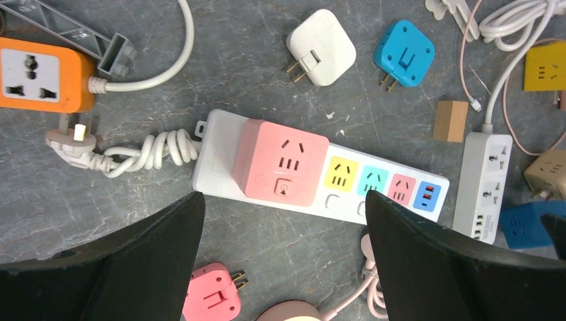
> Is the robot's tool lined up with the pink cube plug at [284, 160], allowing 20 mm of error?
No.
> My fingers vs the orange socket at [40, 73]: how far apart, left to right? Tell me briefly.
Maybe 179 mm to the left.
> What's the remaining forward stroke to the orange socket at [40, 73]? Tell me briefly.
Roughly 104 mm ahead of the tips.
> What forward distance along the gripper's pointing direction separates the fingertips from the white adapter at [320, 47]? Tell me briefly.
Estimated 191 mm.
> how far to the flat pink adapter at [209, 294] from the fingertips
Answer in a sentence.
I'd put it at 210 mm.
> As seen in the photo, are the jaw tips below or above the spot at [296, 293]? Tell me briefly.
The jaw tips appear above the spot at [296, 293] in the photo.
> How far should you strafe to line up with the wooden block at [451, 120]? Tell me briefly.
Best guess: 203 mm to the right.
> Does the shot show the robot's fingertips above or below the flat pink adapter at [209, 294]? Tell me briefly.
In the shot, the robot's fingertips are above the flat pink adapter at [209, 294].
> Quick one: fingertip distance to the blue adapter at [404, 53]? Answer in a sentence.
The blue adapter at [404, 53] is 258 mm away.
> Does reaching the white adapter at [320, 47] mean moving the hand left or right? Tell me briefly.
Right!
